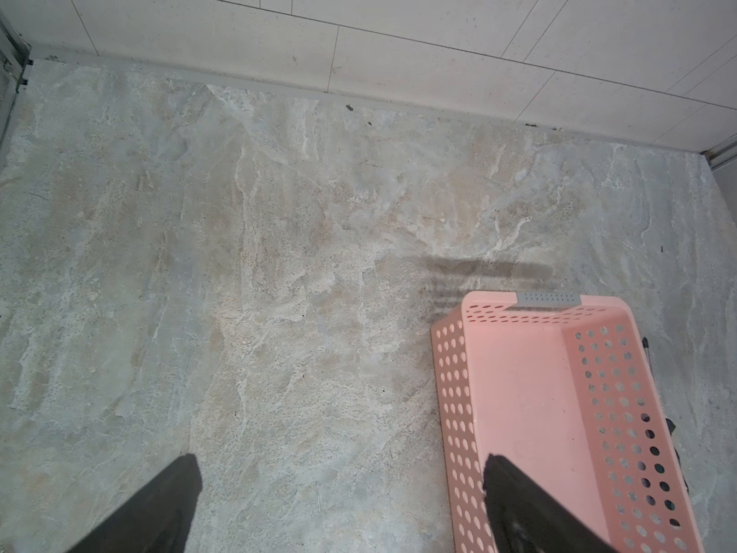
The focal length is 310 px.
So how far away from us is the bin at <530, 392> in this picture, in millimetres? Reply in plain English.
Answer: The depth of the bin at <530, 392> is 386 mm.
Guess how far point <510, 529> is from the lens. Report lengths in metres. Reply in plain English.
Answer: The distance between the lens and point <510, 529> is 0.082 m.
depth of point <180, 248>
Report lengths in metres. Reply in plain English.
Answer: The depth of point <180, 248> is 0.316 m.
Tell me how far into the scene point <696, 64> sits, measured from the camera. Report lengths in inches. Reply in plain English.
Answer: From where the picture was taken, point <696, 64> is about 19.6 in away.
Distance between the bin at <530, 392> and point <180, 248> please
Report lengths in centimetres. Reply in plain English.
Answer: The straight-line distance between the bin at <530, 392> and point <180, 248> is 43.1 cm.
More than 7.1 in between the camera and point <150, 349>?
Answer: Yes
